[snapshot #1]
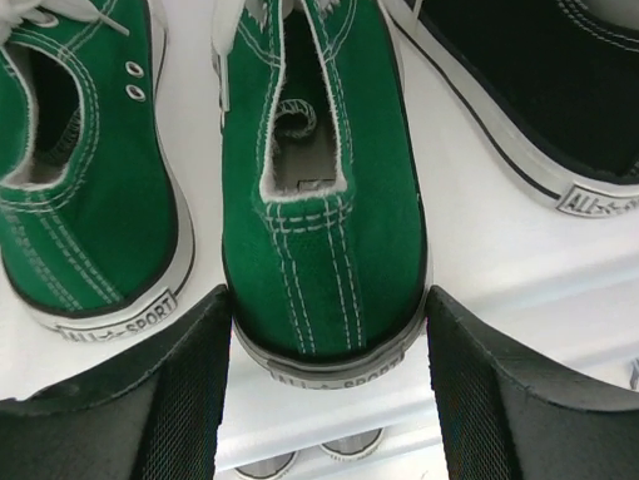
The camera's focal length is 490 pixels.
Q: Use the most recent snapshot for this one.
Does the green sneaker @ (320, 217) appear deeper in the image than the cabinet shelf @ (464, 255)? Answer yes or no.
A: no
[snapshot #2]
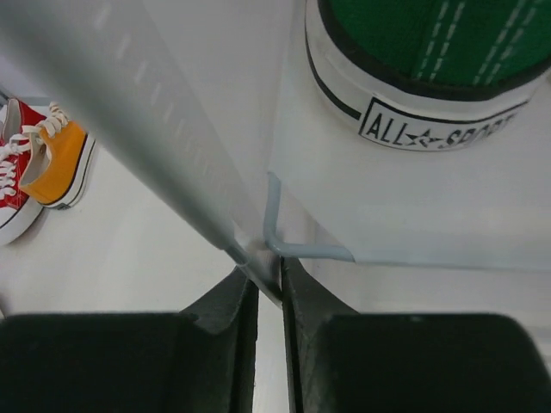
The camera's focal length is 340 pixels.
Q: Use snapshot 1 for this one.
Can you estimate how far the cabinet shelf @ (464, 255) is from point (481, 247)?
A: ~0.3 inches
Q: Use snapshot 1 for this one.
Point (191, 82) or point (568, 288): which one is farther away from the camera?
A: point (191, 82)
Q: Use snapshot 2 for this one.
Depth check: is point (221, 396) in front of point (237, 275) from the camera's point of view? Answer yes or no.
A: yes
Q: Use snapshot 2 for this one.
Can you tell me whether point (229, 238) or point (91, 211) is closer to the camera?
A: point (229, 238)
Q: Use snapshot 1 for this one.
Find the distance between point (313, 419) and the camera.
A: ~12.0 inches
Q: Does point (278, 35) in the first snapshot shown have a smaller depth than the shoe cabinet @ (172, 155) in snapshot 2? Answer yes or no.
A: no
